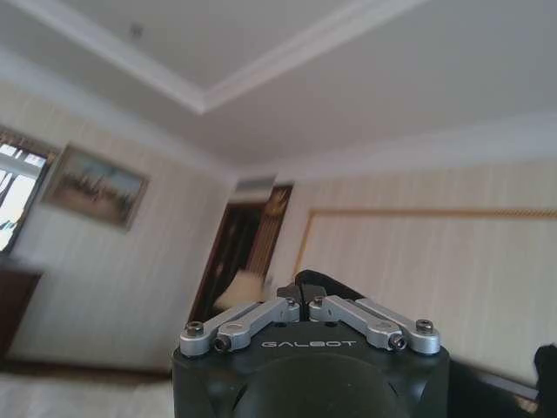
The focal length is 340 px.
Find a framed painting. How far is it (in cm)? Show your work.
Position in the image: (95, 185)
Edges: (84, 215), (106, 159)
Size in the image = √((106 − 84)² + (215 − 159)²) = 60 px
Physical size ≈ 57.6 cm
Distance from the camera = focal length × physical size ÷ size in the image = 340 × 57.6 ÷ 60 = 326.4 cm
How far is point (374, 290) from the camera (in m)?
2.19
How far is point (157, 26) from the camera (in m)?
2.16
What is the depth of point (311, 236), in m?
2.83
